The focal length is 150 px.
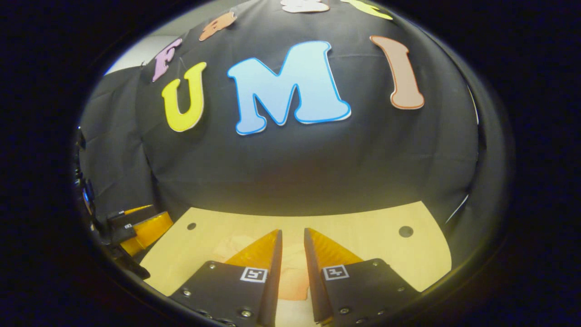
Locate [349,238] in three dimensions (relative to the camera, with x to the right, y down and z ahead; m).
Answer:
(0.175, 0.243, 0.363)

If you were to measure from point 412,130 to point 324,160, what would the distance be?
0.316 meters

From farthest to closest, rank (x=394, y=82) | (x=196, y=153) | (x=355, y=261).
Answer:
(x=196, y=153) → (x=394, y=82) → (x=355, y=261)

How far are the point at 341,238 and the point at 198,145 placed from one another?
63.8cm

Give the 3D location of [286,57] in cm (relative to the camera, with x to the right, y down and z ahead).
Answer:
(-1.4, -38.6, 33.1)

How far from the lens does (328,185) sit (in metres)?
0.447

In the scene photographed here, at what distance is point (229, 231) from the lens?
0.463 meters

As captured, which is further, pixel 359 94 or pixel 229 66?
pixel 229 66

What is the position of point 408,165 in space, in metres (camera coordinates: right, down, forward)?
(0.388, -0.008, 0.365)

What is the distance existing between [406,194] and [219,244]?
2.304 feet

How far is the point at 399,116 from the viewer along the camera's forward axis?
1.029 ft

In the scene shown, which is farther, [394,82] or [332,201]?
[332,201]

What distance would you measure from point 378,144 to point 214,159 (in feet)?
1.841

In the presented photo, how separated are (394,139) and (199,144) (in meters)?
0.691

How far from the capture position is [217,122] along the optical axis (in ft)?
1.468

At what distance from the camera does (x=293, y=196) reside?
19.11 inches

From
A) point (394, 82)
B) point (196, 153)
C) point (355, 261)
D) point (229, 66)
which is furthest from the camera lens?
point (196, 153)

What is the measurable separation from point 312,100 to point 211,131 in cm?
36.9

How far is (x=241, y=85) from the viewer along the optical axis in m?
0.392

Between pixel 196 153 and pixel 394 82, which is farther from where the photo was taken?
pixel 196 153

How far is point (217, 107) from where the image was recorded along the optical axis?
1.416 ft

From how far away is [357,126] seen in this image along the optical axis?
13.99 inches

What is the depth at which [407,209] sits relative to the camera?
38.6 centimetres
